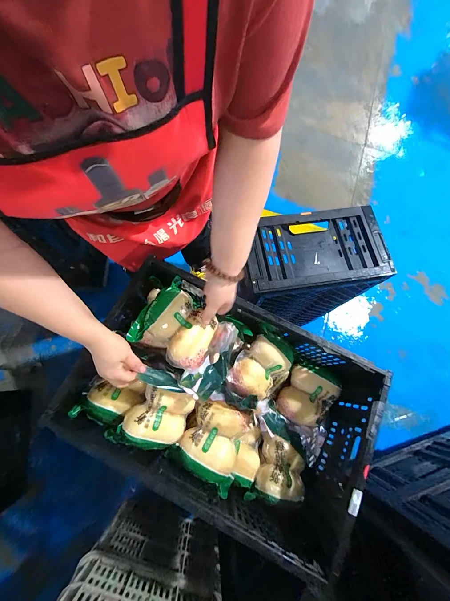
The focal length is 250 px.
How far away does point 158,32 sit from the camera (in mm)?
170

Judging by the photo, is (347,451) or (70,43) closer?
(70,43)

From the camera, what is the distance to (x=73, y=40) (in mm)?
157

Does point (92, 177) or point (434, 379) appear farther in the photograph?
point (434, 379)

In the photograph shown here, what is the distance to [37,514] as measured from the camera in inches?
42.21

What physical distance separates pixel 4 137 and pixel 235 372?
52.1 centimetres

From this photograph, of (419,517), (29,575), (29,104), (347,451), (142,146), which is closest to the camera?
(29,104)

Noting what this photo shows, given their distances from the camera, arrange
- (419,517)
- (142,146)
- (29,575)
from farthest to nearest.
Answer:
(29,575)
(419,517)
(142,146)

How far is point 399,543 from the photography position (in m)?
0.597

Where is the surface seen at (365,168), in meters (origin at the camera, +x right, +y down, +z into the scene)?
(0.867, -0.818, 1.562)

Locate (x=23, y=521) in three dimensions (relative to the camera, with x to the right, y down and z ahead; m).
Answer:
(-0.819, 0.899, 1.027)

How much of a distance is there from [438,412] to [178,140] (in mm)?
1553

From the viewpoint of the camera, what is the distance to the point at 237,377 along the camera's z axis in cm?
57.4

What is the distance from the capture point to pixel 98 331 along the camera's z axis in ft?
1.433

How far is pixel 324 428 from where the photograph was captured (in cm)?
64.6

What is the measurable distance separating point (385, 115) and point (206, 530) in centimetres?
244.7

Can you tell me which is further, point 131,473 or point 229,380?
point 131,473

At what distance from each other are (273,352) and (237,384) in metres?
0.109

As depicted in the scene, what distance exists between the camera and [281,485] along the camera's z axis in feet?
1.862

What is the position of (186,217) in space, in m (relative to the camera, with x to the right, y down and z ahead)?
(-0.104, -0.221, 0.678)

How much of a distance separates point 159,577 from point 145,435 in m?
0.519

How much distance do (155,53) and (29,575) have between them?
1668 mm

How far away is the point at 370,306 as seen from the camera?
49.97 inches
